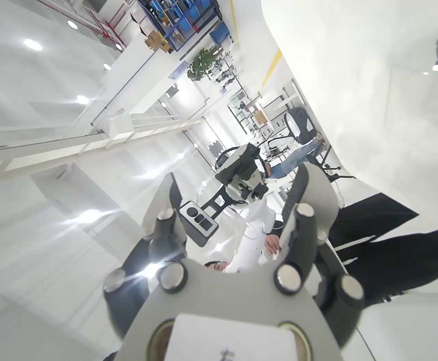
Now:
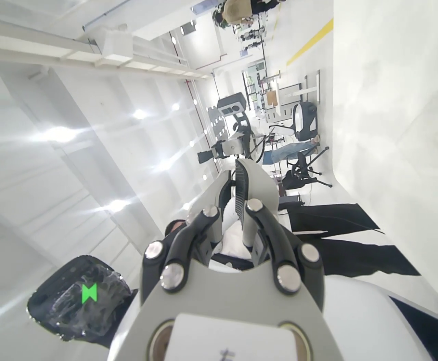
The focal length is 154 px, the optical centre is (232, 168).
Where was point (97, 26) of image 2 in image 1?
[102, 118]
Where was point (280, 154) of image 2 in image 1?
[290, 163]
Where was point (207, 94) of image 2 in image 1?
[204, 134]
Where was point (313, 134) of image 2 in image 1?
[313, 133]
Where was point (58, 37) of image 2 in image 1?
[72, 137]
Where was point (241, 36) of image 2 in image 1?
[216, 79]
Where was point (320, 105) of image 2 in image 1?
[307, 106]
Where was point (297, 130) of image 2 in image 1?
[296, 135]
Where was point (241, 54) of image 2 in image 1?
[221, 93]
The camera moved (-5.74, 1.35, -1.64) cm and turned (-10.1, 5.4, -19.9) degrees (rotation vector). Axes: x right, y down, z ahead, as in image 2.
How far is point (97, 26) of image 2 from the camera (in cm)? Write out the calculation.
In image 1: (102, 118)
Lens distortion: small
Corrected for the turn = (102, 118) rotated by (10.1, -5.4, 19.9) degrees = (94, 25)
Parallax in x = 94 - 97 = -3 px, too small to triangulate
Depth by eye: about 409.7 cm
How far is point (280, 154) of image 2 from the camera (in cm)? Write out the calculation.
In image 1: (290, 163)
Lens distortion: small
Corrected for the turn = (290, 163) rotated by (10.1, -5.4, 19.9) degrees = (278, 154)
Parallax in x = 278 - 280 = -2 px, too small to triangulate
Depth by eye: about 314.3 cm
